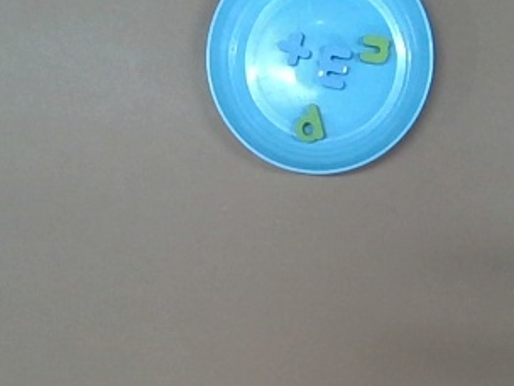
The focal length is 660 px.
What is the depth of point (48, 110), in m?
0.612
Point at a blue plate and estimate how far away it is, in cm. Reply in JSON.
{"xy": [364, 124], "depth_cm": 59.9}
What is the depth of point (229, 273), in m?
0.633
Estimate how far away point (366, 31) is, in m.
0.586
